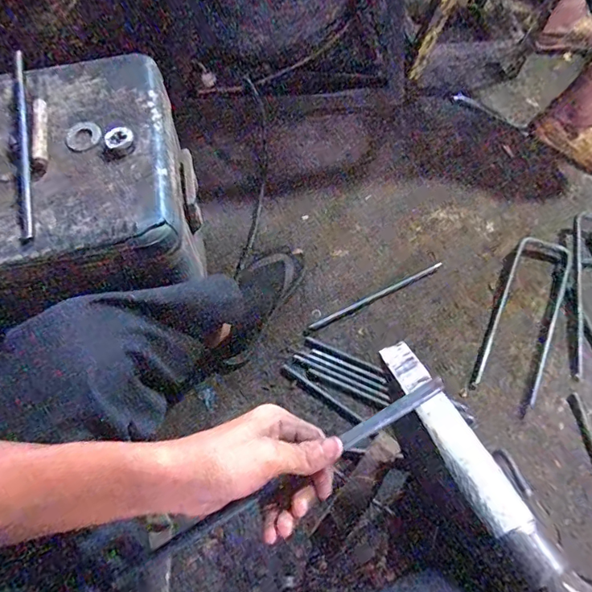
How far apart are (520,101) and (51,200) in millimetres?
1105

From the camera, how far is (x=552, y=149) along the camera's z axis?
1.059 m

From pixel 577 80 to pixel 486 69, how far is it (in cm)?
21.8

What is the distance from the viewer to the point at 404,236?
95.7 cm

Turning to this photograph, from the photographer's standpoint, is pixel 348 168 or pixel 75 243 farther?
pixel 348 168

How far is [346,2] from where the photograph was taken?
1.031 m

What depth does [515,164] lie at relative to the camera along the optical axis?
1043 millimetres

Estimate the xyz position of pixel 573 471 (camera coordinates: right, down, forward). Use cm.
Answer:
(46.4, 29.4, 76.1)

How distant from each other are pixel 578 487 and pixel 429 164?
2.284ft

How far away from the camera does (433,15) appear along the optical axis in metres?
0.980

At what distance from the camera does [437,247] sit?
946mm

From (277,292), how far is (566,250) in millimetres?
600

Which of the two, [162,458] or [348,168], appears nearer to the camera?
[162,458]

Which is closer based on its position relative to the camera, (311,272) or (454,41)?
(311,272)

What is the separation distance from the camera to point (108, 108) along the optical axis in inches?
22.98

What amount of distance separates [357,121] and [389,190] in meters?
0.189

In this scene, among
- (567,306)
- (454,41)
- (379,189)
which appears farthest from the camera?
(454,41)

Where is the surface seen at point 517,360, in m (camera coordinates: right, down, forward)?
(0.404, 0.118, 0.830)

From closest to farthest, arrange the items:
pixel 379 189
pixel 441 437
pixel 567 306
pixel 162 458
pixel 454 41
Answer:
pixel 162 458 < pixel 441 437 < pixel 567 306 < pixel 379 189 < pixel 454 41

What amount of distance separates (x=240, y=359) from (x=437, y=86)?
2.796 ft

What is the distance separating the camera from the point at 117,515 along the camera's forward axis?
1.092ft

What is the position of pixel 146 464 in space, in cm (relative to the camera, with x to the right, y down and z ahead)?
(-10.2, 11.5, 30.9)

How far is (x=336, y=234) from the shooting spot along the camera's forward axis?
0.943 m
